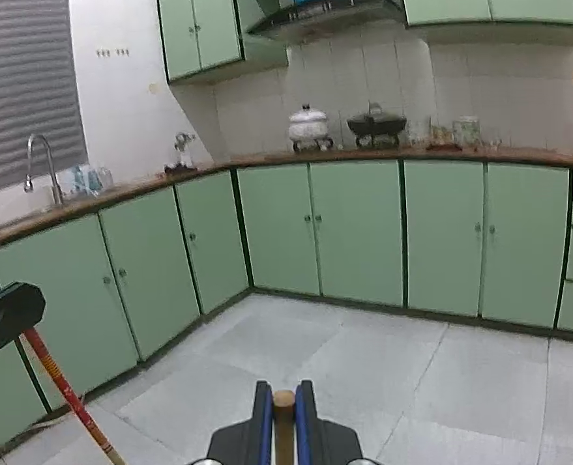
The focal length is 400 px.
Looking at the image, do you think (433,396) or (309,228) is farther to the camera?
(309,228)

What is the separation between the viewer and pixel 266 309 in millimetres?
2144

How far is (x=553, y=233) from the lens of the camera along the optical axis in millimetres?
1358

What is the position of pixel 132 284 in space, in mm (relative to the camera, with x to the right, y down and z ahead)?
(-666, 209, 1626)

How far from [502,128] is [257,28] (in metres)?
1.367

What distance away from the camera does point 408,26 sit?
154.8 cm

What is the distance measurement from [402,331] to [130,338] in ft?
4.014

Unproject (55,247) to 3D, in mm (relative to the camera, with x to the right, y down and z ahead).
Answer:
(-875, 29, 1338)

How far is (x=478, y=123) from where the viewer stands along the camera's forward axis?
1.548 m

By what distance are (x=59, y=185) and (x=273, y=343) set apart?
1376 millimetres

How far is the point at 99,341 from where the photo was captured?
1.485 m

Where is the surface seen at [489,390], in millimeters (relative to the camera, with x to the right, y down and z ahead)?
(742, 545, 1231)

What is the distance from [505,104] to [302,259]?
4.522ft

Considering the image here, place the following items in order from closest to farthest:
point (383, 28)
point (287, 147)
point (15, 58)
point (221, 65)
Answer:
1. point (15, 58)
2. point (383, 28)
3. point (221, 65)
4. point (287, 147)

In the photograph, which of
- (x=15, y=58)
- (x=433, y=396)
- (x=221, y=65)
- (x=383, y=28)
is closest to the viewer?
(x=433, y=396)

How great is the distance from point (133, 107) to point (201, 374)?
5.309 ft

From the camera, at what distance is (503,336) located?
5.084 feet

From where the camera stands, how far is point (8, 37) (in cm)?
152.6

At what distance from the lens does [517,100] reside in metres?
1.734

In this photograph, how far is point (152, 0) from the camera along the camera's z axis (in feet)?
7.374

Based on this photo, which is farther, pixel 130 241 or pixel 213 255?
pixel 213 255

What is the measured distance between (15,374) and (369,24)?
2389 mm

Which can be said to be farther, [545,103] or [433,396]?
[545,103]
